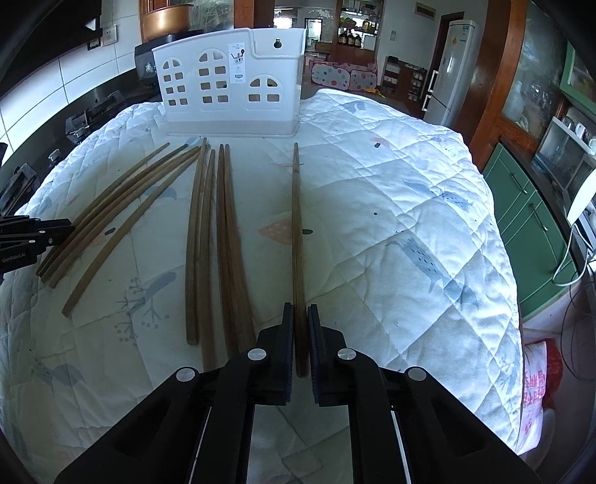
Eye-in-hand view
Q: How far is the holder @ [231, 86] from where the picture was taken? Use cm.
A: 20.4
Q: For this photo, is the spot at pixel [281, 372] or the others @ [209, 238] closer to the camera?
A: spot at pixel [281, 372]
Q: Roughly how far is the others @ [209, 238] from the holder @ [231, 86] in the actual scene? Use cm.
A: 18.7
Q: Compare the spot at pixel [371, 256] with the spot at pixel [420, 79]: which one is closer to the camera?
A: spot at pixel [371, 256]
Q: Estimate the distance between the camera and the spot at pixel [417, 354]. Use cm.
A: 11.9
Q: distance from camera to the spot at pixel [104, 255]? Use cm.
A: 14.6
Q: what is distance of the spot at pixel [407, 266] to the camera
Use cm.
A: 15.6
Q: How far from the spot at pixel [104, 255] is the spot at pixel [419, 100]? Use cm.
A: 445.8
